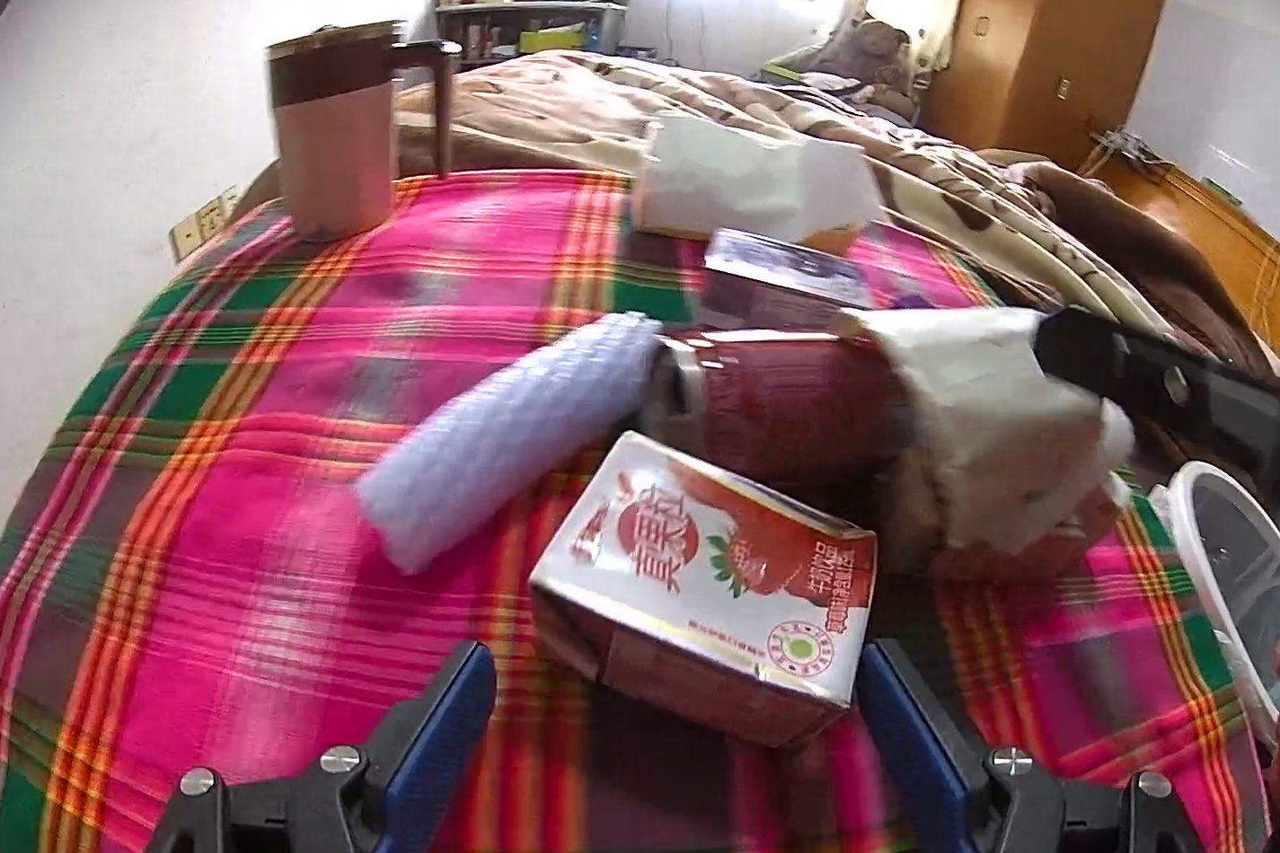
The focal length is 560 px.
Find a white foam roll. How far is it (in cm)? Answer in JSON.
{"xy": [512, 436], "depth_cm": 14.5}
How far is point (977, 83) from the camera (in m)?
1.45
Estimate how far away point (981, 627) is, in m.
0.16
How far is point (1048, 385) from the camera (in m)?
0.11
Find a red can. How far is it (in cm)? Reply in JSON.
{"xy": [772, 409], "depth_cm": 14.6}
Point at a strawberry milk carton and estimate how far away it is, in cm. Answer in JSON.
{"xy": [710, 600], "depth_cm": 11.5}
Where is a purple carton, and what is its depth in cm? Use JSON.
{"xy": [781, 275], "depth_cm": 21.1}
